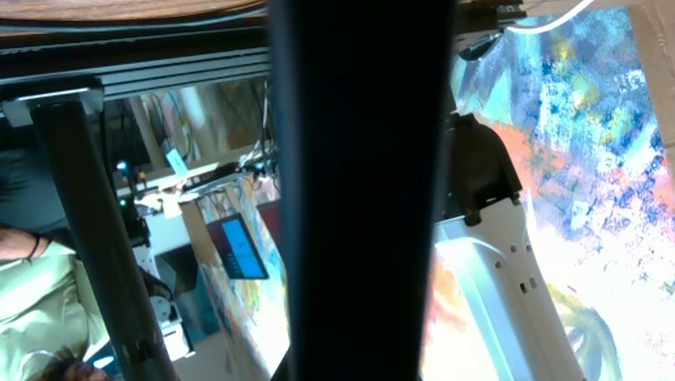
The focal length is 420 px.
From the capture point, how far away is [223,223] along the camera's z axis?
2528mm

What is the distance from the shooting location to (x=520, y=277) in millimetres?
310

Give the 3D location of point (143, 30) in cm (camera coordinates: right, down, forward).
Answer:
(-10.3, -8.5, 22.7)

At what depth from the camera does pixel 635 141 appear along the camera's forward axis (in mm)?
738

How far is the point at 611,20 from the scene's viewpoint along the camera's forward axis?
2.340ft

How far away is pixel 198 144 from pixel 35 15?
1465 millimetres

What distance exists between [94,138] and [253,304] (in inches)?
109.50

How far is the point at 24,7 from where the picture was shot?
181 mm

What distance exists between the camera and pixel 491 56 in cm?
95.1

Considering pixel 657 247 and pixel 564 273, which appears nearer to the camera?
pixel 657 247

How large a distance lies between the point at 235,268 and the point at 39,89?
98.38 inches

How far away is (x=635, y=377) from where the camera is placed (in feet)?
2.830

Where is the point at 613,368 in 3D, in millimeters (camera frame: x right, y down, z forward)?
(605, 391, 901)

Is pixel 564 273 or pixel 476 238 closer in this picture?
pixel 476 238

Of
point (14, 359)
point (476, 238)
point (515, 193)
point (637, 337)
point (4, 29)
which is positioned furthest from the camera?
point (14, 359)

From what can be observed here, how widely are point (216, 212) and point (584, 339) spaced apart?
2.318 metres

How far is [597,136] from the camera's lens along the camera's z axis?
0.795m
